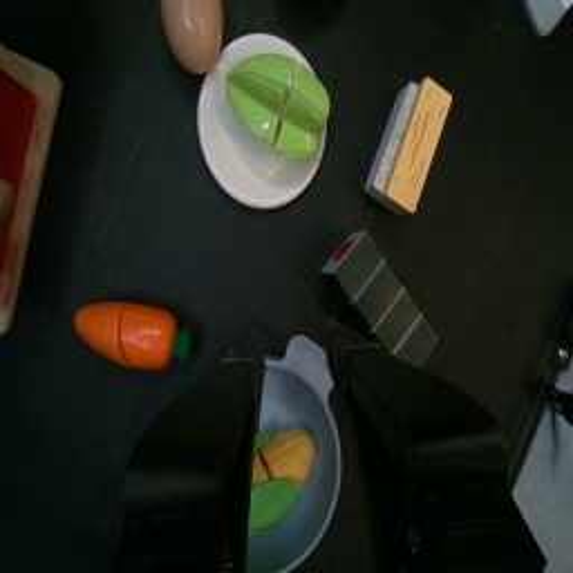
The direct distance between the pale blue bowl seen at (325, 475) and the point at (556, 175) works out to 29.5 centimetres.
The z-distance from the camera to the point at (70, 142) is 26.2 centimetres.
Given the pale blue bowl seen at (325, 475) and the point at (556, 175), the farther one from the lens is the point at (556, 175).
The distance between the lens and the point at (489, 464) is 7.1 centimetres.
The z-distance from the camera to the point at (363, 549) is 32.7 centimetres.
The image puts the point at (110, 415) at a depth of 28.2 centimetres.
